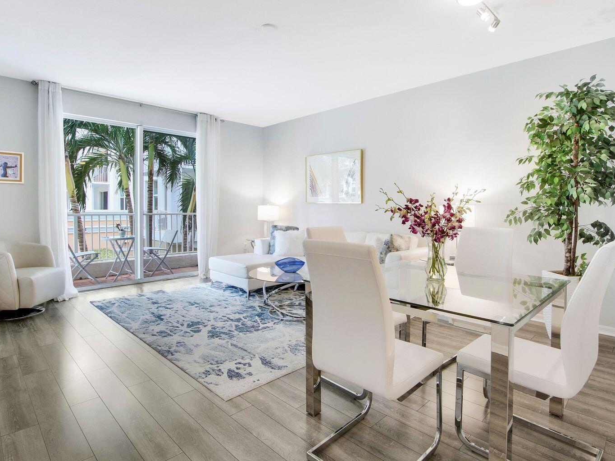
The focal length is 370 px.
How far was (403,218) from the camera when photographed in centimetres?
215

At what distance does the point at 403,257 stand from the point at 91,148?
493cm

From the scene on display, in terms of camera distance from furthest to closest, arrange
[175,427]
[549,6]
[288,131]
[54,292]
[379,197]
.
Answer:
[288,131] > [379,197] > [54,292] > [549,6] > [175,427]

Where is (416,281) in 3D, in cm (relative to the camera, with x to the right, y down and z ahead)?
(62, 29, 208)

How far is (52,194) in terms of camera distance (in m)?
4.38

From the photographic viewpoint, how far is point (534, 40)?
3.22 metres

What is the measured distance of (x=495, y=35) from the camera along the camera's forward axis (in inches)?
123

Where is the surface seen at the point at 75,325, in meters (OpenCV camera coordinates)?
(-2.24, 0.91, 3.49)

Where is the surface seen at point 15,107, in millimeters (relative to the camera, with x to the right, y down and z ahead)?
(-3426, -1445, 4244)

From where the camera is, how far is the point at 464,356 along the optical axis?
1724 millimetres

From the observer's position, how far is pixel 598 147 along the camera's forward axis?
293cm

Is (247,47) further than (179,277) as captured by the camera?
No

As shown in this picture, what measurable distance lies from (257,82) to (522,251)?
3.45 meters

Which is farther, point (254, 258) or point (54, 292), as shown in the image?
point (254, 258)

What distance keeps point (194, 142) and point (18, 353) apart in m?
4.30

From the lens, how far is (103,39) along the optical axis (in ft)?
10.5

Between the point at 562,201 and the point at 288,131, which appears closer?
the point at 562,201

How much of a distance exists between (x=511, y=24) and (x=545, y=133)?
3.03 ft

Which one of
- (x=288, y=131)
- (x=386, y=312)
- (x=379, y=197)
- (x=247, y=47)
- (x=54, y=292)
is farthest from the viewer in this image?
(x=288, y=131)

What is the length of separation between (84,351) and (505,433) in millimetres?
2914

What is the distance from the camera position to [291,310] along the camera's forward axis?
154 inches

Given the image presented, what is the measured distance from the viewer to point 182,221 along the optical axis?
6.44 meters

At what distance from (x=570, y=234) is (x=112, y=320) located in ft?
14.1
